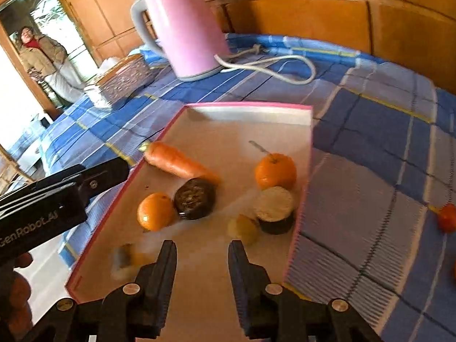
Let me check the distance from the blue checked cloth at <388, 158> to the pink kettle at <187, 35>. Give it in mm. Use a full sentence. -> The pink kettle at <187, 35> lies at a distance from the blue checked cloth at <388, 158> of about 429 mm.
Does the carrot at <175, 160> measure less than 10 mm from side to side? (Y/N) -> N
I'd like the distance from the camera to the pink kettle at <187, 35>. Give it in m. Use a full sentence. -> The pink kettle at <187, 35> sits 0.391 m from the camera.
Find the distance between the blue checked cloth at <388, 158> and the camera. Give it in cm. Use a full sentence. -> In camera coordinates, the blue checked cloth at <388, 158> has a depth of 19.3 cm.
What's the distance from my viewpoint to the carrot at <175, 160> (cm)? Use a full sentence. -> Relative to the camera, the carrot at <175, 160> sits at a depth of 24.9 cm.
